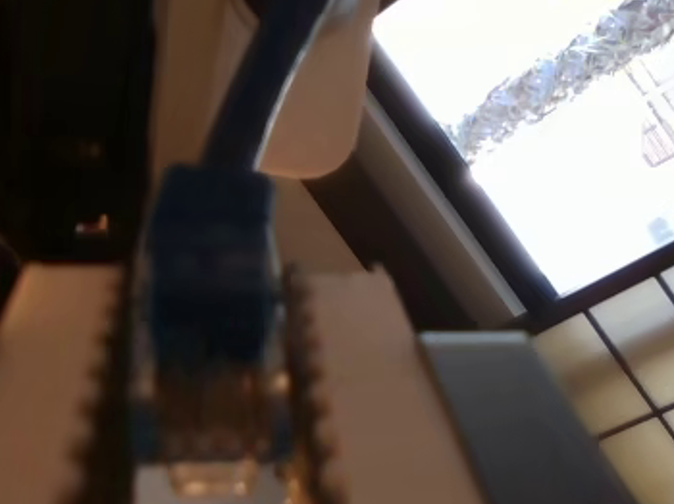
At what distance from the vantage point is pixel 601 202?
93.29 inches

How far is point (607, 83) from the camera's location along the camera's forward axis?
2.531 m

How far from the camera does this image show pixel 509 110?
2484mm

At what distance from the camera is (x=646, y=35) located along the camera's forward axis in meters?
2.549

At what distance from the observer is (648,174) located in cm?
239.2

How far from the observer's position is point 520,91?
2.486m

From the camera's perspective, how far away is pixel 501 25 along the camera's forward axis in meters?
2.458

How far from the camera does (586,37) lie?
8.196 ft

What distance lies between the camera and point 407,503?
8.4cm
